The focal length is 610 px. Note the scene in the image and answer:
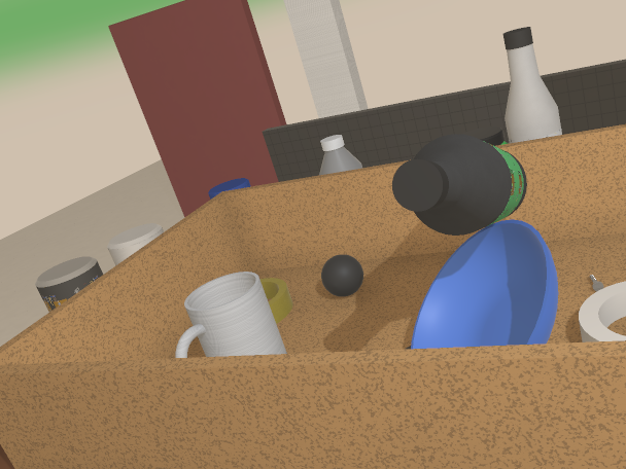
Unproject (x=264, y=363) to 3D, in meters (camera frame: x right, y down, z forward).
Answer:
(-0.030, 0.079, 0.381)

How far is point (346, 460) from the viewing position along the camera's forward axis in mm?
385

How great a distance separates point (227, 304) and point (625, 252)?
39.8cm

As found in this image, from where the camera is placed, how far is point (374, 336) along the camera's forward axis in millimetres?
600

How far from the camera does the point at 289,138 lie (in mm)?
1125

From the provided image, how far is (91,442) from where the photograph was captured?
19.06 inches

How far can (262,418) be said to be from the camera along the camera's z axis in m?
0.40

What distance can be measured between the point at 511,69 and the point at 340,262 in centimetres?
28.7

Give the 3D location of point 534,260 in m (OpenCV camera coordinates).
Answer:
(0.171, 0.020, 0.459)

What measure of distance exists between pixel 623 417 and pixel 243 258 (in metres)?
0.61

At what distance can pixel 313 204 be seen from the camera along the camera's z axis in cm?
77.6

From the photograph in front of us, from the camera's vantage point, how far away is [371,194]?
73.8 cm

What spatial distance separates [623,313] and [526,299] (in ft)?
0.35

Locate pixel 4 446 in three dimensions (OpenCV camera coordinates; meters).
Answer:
(-0.254, 0.176, 0.535)

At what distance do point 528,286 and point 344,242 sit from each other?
34.1 centimetres

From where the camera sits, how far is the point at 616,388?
0.952 feet

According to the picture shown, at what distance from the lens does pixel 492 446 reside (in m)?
0.34

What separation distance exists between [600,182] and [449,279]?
0.23 metres
